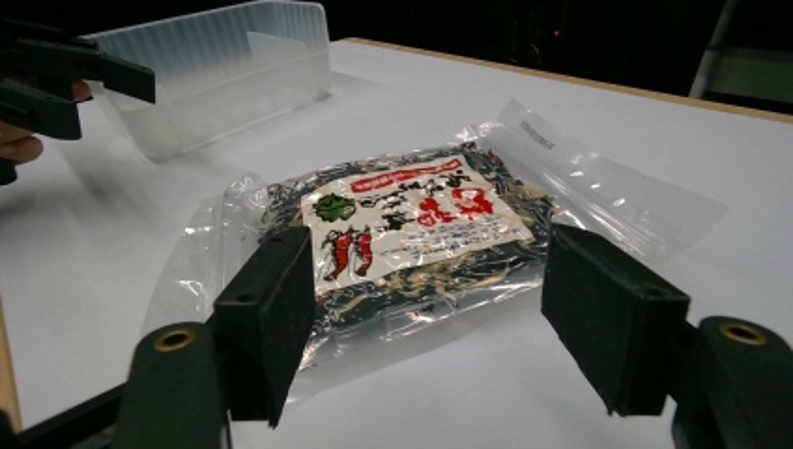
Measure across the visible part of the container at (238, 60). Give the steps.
Physical size ≈ 22.2 cm
Edge pixels: (99, 102), (328, 55)
Size in pixels = √((328 - 99)² + (102 - 55)²) = 234 px
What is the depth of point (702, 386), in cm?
6.0
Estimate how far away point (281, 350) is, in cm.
7.6
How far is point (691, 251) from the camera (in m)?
0.225
